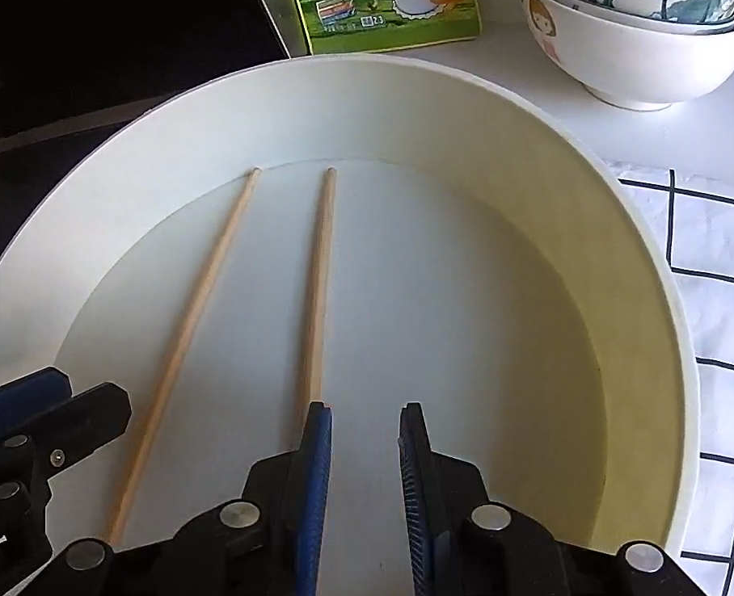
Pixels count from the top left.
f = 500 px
**Question:** Depth comparison between point column 446, row 114 and point column 78, row 43: which is farther?
**Answer:** point column 78, row 43

**Question:** Depth comparison between point column 75, row 555 and point column 242, row 381: which is farther?
**Answer:** point column 242, row 381

**Question:** Depth comparison between point column 512, row 564 and point column 723, row 254: which is farther?
**Answer:** point column 723, row 254

**Question:** What is the distance between the camera and point column 234, row 432 (cm)? No need to be exact. Don't use digits.
**Answer:** eighteen centimetres

